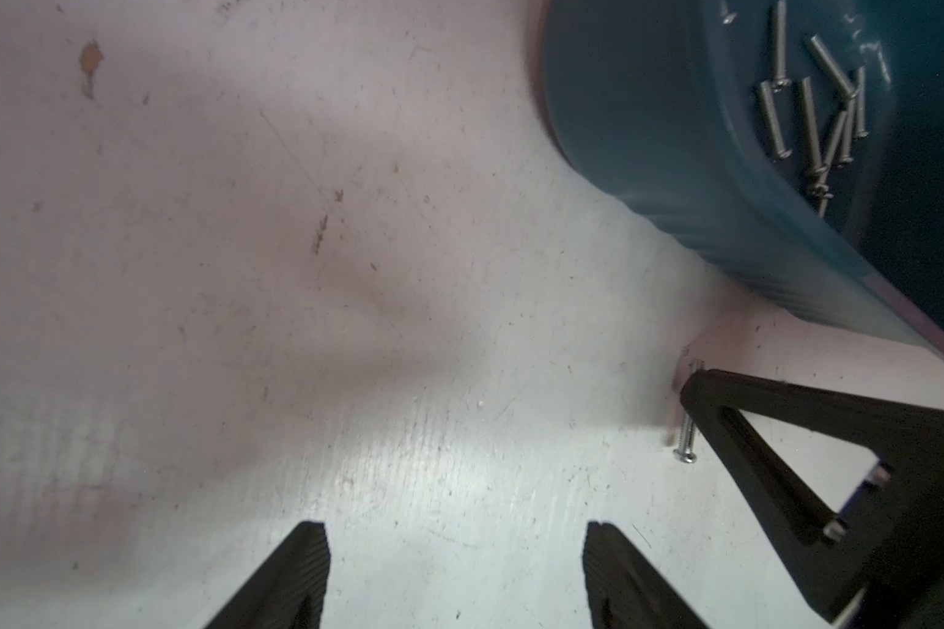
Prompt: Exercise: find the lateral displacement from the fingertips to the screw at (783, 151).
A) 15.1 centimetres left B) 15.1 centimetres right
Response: B)

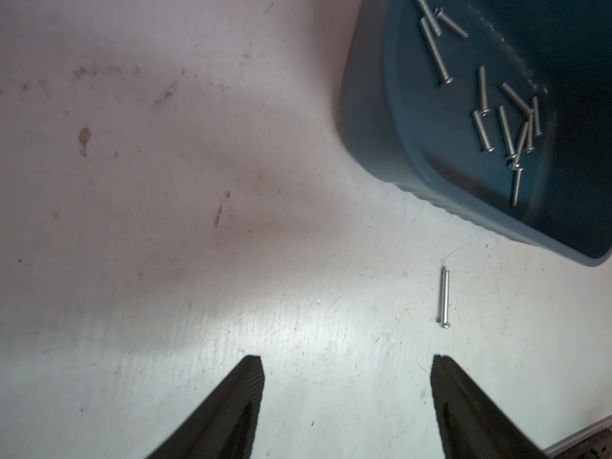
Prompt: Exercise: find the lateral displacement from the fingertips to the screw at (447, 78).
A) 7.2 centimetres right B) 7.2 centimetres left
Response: A)

